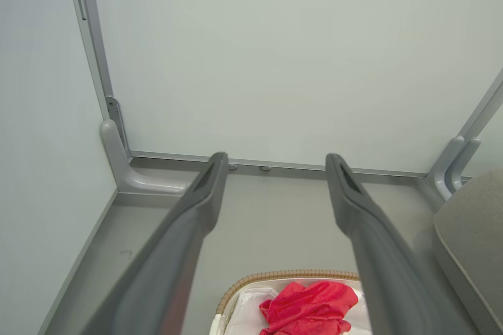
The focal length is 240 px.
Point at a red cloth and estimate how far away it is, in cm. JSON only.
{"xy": [305, 311], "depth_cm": 36.4}
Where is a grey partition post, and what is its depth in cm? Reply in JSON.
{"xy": [401, 290], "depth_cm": 5.6}
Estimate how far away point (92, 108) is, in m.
0.426
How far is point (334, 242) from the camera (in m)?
0.636
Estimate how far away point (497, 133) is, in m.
0.743
